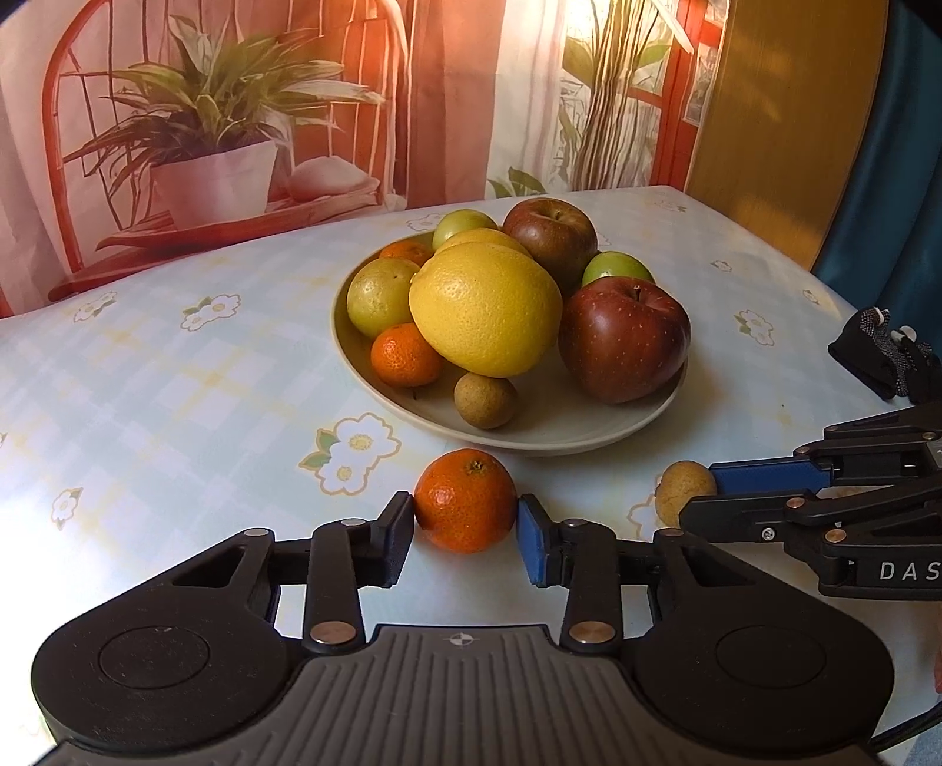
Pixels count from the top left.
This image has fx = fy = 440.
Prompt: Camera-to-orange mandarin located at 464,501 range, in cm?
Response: Depth: 13.9 centimetres.

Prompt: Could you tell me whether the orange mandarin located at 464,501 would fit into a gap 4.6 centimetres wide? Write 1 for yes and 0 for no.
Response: 1

